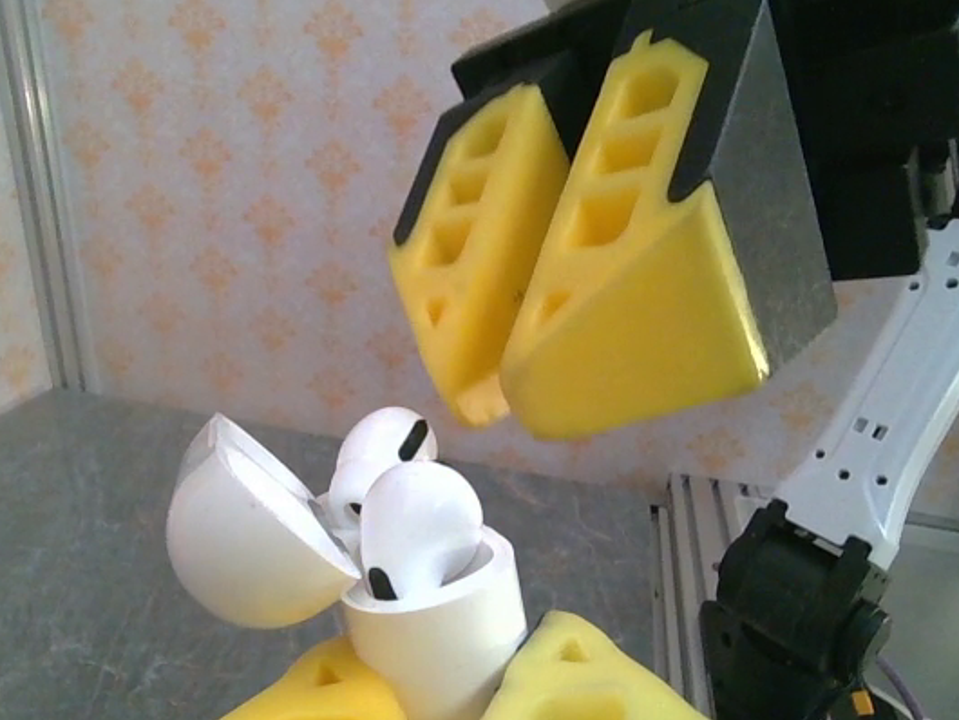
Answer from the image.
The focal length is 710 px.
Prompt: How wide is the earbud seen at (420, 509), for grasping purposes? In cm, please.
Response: Approximately 1.4 centimetres.

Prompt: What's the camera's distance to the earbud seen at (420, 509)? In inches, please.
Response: Approximately 3.2 inches.

